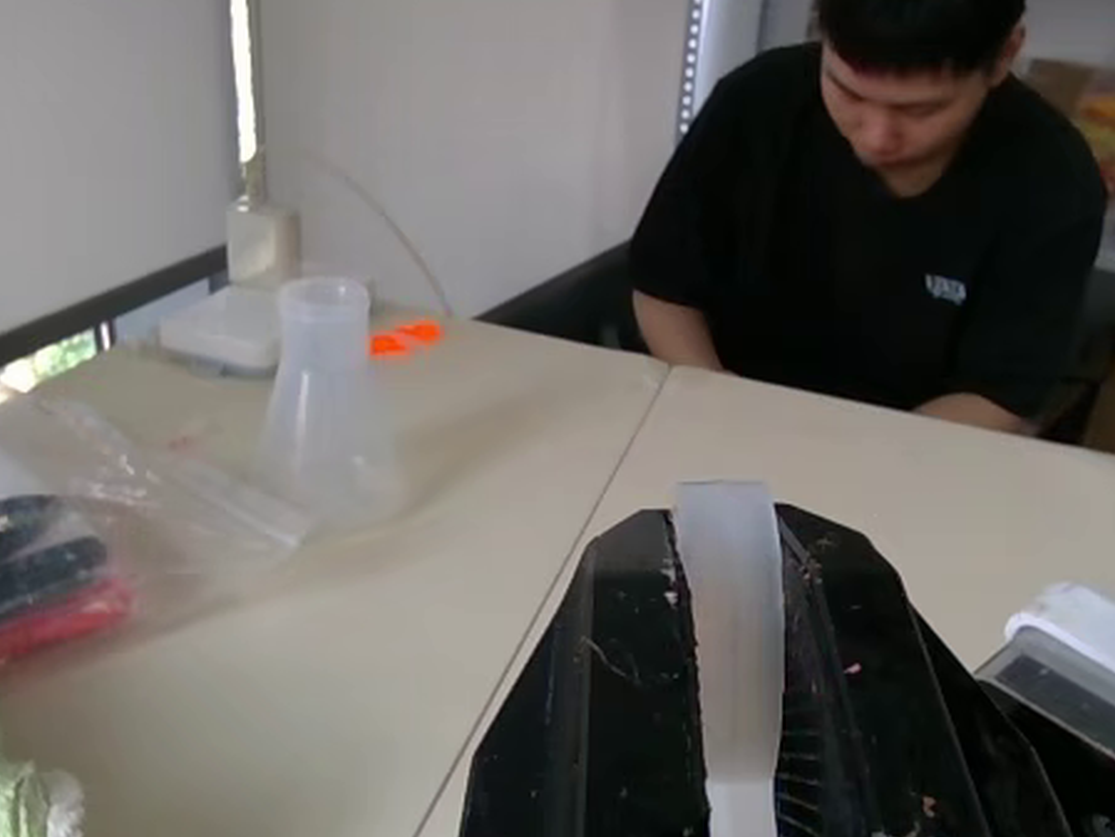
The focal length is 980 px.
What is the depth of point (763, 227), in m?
1.024
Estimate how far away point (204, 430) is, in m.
0.621
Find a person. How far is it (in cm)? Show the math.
Pixel: (895, 185)
Endpoints: (711, 92), (1100, 175)
Size in pixels = sqrt((1100 - 711)^2 + (175 - 92)^2) = 398 px
Physical size: about 40.0 cm
Distance from the camera = focal length * physical size / size in pixels = 980 * 40.0 / 398 = 98.5 cm
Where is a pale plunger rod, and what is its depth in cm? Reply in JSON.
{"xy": [728, 679], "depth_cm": 8.6}
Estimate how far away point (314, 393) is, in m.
0.523
